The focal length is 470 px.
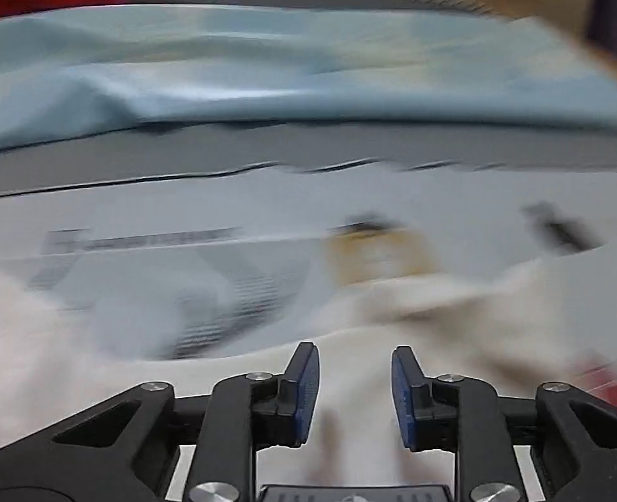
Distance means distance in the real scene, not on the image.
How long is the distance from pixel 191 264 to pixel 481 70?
0.507 meters

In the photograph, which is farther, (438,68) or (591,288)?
(438,68)

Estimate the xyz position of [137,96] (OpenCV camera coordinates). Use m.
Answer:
(-0.162, -0.142, 0.411)

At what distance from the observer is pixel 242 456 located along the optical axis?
0.068 m

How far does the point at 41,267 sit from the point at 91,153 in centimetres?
14.2

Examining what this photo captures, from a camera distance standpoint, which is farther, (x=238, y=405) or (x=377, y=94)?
(x=377, y=94)

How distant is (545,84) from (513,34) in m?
0.169

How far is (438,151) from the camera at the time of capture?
43.1cm

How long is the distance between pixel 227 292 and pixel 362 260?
8.9cm

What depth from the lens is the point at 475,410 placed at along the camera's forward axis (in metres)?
0.080

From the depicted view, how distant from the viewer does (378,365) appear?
197 mm

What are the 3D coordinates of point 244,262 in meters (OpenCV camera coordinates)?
(-0.040, 0.007, 0.296)

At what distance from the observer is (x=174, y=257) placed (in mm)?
294

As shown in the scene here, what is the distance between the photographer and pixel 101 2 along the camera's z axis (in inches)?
20.51

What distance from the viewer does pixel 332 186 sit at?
367mm

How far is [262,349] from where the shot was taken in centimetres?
24.7

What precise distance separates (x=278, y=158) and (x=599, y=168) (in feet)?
1.137

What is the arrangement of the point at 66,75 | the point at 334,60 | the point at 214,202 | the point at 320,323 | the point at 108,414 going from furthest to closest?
1. the point at 334,60
2. the point at 66,75
3. the point at 214,202
4. the point at 320,323
5. the point at 108,414

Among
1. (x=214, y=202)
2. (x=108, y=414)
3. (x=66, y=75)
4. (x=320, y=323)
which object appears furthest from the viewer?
(x=66, y=75)

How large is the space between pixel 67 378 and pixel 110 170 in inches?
7.69

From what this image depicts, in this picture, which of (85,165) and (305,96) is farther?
(305,96)

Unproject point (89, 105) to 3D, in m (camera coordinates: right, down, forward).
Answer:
(-0.206, -0.133, 0.399)

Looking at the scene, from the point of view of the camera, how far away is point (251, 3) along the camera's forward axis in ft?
2.512
